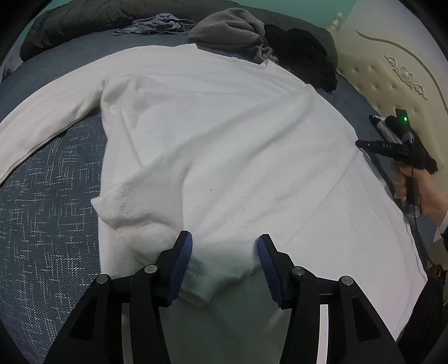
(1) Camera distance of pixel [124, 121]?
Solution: Roughly 0.129 meters.
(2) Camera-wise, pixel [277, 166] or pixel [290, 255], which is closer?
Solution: Pixel [290, 255], by the look of it.
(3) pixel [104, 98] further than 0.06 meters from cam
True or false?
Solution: true
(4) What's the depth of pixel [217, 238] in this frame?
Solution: 0.116 meters.
